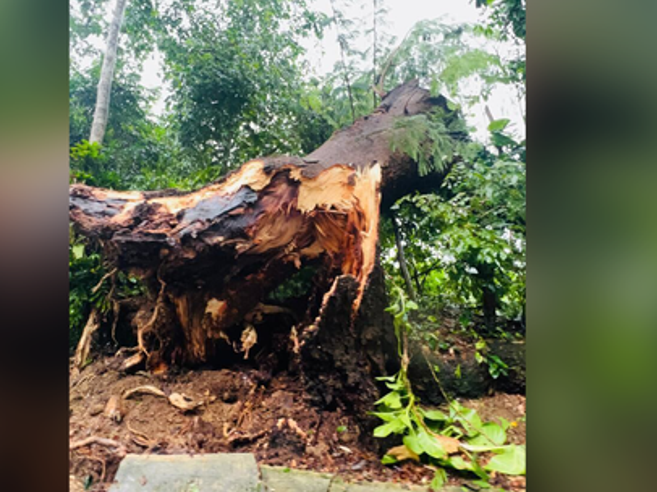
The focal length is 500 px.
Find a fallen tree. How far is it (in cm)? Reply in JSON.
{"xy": [274, 246], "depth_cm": 347.6}
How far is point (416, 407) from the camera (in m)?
3.363
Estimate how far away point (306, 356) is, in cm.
345.6
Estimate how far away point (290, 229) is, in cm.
348.9
